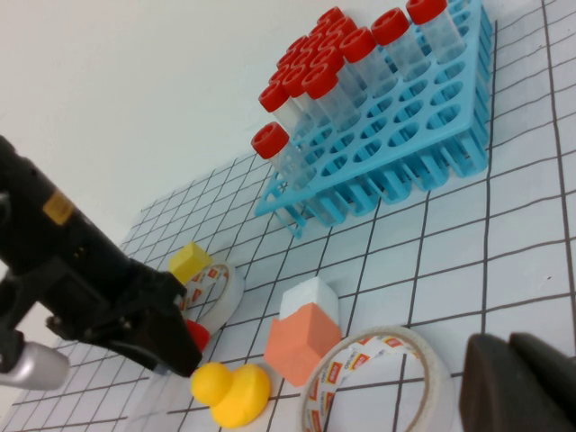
Query: which is nearer, point 457,61 or the tape roll at pixel 332,388
Result: tape roll at pixel 332,388
Query: How far off is point 121,387 from point 164,353 (mm)? Number only.
Result: 171
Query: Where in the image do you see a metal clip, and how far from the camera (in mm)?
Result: No metal clip visible.
